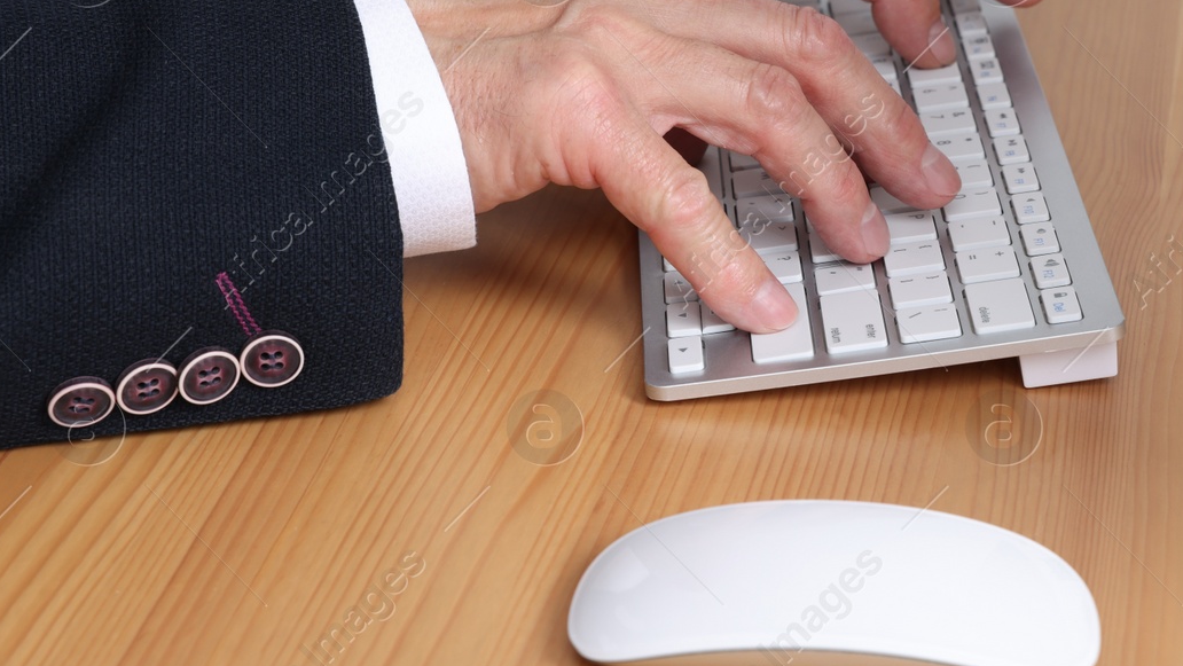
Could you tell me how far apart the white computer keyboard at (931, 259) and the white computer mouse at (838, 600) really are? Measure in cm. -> ~11.7 centimetres
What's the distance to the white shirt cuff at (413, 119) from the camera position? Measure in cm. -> ~47.5 centimetres
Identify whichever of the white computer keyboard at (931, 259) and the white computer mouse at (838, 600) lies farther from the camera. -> the white computer keyboard
